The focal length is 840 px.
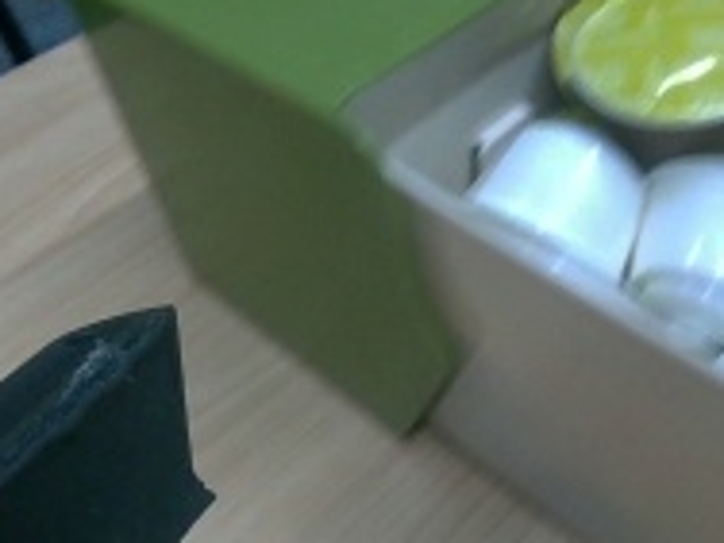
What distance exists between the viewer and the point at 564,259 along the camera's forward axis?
0.194 metres

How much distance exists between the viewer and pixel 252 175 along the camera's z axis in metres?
0.231

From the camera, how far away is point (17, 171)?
40.9cm

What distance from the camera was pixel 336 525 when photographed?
255mm

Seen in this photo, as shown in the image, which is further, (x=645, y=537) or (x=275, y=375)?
(x=275, y=375)

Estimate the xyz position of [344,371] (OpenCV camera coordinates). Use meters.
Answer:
(-0.005, 0.032, 0.269)

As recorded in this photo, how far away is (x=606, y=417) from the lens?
17.8 cm

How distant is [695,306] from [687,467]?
0.146ft

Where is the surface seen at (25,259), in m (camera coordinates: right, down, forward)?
(-0.136, -0.004, 0.365)

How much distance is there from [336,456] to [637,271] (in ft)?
0.395

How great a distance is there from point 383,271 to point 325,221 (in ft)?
0.068

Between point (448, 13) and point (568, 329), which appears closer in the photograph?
point (568, 329)

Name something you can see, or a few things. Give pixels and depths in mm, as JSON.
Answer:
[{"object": "green box", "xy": [290, 78], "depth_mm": 194}, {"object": "white drawer", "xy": [656, 425], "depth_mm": 164}]

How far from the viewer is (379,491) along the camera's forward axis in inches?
10.28

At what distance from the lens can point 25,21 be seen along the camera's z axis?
5.769ft

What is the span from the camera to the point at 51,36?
67.12 inches

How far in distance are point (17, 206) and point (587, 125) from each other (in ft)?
0.903

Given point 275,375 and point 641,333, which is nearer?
point 641,333
